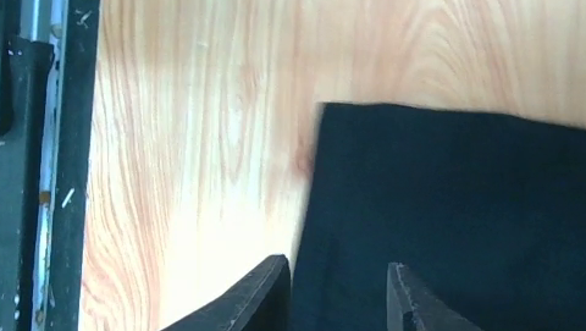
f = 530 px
Q: Distance of the point at (315, 36) relative to the point at (466, 207)? I need it in cm. A rough figure will do. Answer in a sentence.
A: They're about 10 cm apart.
Q: Hey, which is nearer the camera, the point at (126, 72) or the point at (435, 32)? Tell me briefly.
A: Should be the point at (435, 32).
Q: How far away from the viewer does the point at (315, 36) sit? I need it in cm. A rough figure will do. Tell me briefly.
A: About 24 cm.
Q: More than 30 cm between the camera and the point at (535, 123)? (Y/N)
A: N
Q: The point at (476, 21) is how far from the camera? I need it in cm. A rough figure will do. Answer in a sentence.
A: Its depth is about 21 cm.
